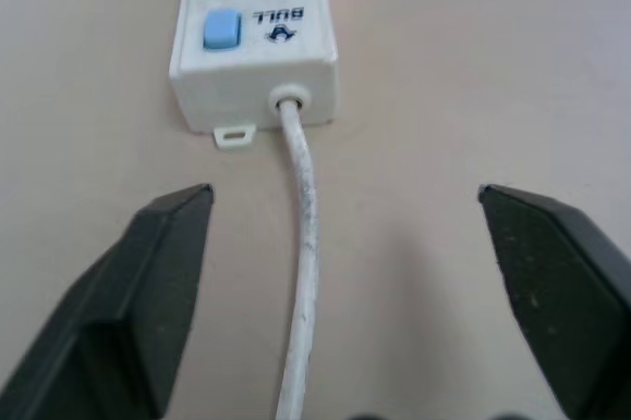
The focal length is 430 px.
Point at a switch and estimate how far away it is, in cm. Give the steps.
Position in the image: (222, 24)
Edge pixels: (204, 29), (239, 29)
Size in pixels = 239 - 204 = 35 px
Physical size ≈ 1.2 cm
Depth = focal length * physical size / size in pixels = 430 * 1.2 / 35 = 14.7 cm
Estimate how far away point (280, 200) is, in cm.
14.4
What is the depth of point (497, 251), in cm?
9.4
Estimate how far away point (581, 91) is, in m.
0.169
